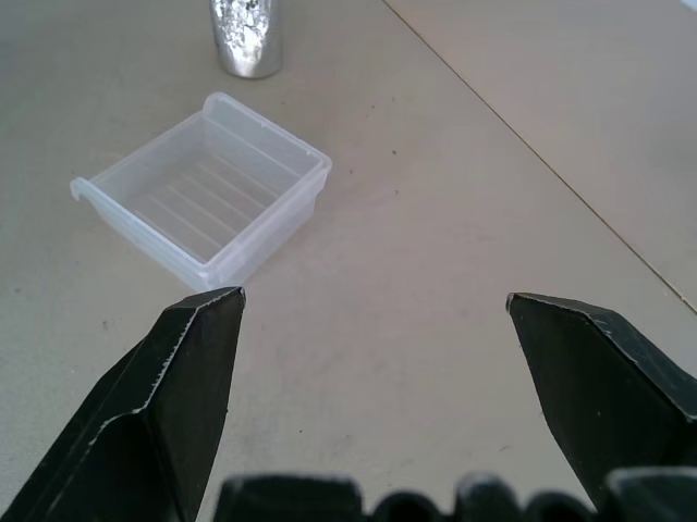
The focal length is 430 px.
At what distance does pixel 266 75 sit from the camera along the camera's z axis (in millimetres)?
349

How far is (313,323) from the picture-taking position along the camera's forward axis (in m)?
0.250

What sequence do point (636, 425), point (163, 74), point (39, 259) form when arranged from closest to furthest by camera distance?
point (636, 425), point (39, 259), point (163, 74)

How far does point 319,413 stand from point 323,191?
15.1 cm

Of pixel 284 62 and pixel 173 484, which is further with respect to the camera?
pixel 284 62

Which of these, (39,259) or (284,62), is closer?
(39,259)

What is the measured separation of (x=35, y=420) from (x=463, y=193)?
0.966 feet

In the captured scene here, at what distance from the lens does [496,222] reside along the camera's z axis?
0.312m

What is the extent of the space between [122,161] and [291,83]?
15.7 cm

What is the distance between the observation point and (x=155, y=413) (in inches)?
2.38

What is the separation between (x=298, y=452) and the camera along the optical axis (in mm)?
212

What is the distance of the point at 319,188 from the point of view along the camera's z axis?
0.269 metres

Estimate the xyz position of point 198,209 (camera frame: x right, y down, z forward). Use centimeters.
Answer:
(-9.3, -3.3, 27.7)

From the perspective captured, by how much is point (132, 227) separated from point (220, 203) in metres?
0.062

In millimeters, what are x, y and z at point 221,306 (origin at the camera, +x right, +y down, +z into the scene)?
(-25, 9, 89)

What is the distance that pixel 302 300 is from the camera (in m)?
0.256

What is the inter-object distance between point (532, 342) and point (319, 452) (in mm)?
153

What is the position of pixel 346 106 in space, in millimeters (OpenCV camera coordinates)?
(4, -128, 356)

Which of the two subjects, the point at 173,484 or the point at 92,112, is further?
the point at 92,112

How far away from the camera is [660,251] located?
32.1 centimetres

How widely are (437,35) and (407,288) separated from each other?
1.003 feet

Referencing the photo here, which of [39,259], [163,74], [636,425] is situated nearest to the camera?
[636,425]

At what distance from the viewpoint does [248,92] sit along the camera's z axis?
1.128 ft
